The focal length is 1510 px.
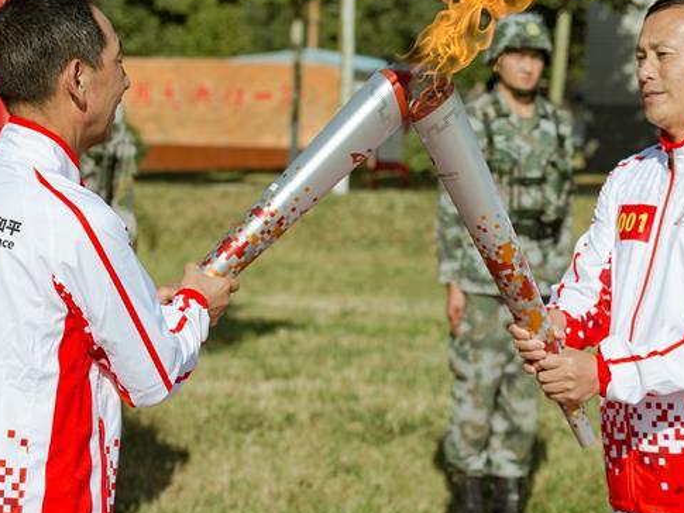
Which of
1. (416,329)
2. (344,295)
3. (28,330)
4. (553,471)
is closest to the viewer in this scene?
(28,330)

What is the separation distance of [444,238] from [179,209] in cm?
1723

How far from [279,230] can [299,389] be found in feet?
26.2

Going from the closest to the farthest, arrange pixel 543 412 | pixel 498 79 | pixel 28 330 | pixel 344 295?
pixel 28 330, pixel 498 79, pixel 543 412, pixel 344 295

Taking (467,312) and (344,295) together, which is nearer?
(467,312)

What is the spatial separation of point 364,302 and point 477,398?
32.3ft

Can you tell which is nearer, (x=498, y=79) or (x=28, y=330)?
(x=28, y=330)

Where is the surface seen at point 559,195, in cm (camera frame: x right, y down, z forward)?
(109, -31, 752)

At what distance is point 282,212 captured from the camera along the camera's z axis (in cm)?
348

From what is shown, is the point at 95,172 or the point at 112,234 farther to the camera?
the point at 95,172

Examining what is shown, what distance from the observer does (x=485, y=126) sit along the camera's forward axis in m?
7.46

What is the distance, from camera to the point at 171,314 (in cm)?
339

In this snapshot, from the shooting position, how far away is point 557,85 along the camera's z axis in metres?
37.0

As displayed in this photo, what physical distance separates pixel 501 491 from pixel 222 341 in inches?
267

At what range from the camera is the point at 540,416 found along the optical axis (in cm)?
1050

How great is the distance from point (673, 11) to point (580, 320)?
91cm

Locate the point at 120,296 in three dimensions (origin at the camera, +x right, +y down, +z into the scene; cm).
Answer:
(-47, 8, 320)

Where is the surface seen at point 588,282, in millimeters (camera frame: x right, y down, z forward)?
(705, 75, 4291)

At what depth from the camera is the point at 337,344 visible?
45.4 ft

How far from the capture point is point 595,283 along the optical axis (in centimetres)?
428

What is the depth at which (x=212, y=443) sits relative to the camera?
9496 millimetres

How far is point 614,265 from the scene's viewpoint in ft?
13.7

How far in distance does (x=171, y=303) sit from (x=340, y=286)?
50.8ft
